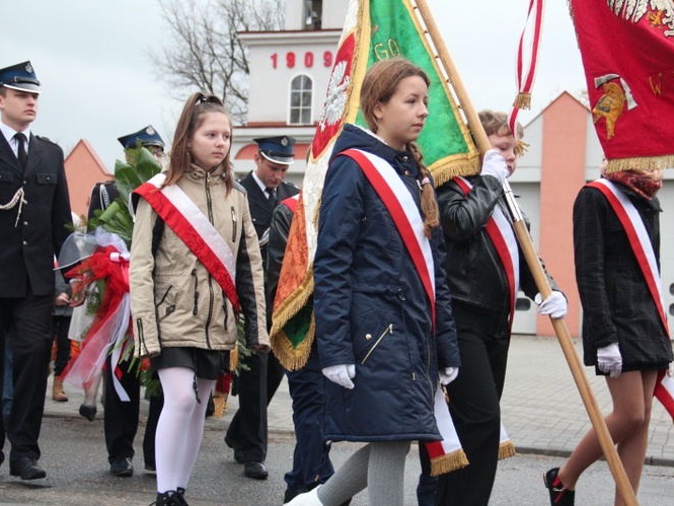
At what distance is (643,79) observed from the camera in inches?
179

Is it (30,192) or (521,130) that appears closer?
(521,130)

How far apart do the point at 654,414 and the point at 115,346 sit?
5.65 meters

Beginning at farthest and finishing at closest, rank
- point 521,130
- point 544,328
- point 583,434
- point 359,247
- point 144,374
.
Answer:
point 544,328 → point 583,434 → point 144,374 → point 521,130 → point 359,247

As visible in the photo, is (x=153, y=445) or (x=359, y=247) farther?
(x=153, y=445)

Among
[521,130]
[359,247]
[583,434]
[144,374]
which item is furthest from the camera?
[583,434]

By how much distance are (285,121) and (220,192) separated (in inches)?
1015

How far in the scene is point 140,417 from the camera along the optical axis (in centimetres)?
915

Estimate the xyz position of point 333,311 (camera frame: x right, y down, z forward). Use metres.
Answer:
(-0.01, 0.22, 3.81)

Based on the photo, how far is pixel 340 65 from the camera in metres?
5.06

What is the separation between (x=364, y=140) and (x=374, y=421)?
1110mm

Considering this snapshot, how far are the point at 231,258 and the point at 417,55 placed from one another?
139 cm

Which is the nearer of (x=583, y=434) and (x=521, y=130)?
(x=521, y=130)

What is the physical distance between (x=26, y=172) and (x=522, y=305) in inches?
673

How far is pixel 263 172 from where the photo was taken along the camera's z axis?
735 centimetres

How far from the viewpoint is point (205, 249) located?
16.8 ft

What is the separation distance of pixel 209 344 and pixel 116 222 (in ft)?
5.45

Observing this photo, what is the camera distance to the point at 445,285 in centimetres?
417

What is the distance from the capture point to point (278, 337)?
4793 millimetres

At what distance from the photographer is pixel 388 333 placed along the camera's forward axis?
3.85 meters

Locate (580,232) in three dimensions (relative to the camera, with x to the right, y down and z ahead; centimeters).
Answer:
(122, -10, 517)

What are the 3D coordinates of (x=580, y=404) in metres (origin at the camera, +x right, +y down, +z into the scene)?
(2.47, 1.53, 10.45)

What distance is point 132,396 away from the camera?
667cm
